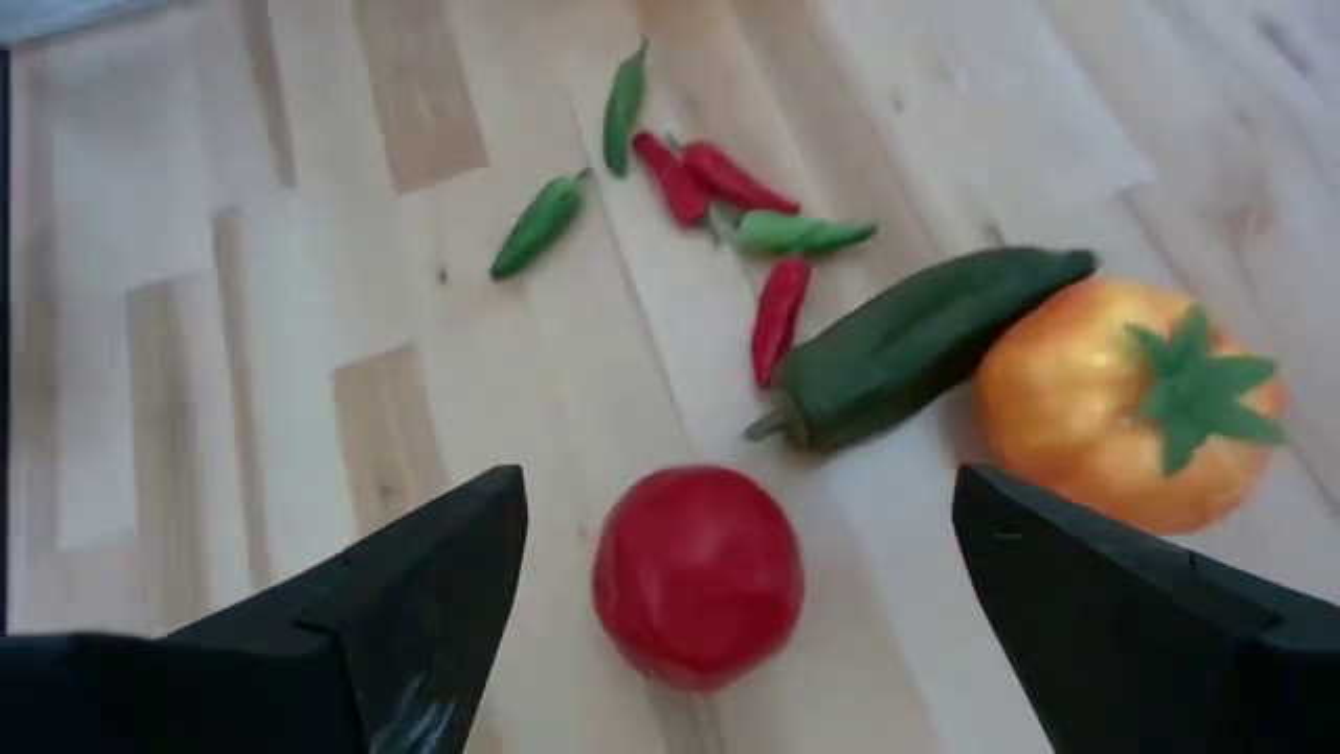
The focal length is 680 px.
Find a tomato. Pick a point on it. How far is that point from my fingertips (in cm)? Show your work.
Where the fingertips would meet: pixel (748, 496), depth ≈ 10.9 cm
Tomato: pixel (700, 579), depth ≈ 19.1 cm
Forward = object depth - fingertip depth = 19.1 - 10.9 = 8.2 cm
Right of the fingertips ≈ -0.6 cm
Down from the fingertips ≈ 3.7 cm
Total distance = √(forward² + right² + down²) = √(8.2² + (-0.6)² + 3.7²) = 9.0 cm
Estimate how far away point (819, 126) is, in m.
0.302
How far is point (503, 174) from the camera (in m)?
0.310
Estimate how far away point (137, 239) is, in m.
0.318
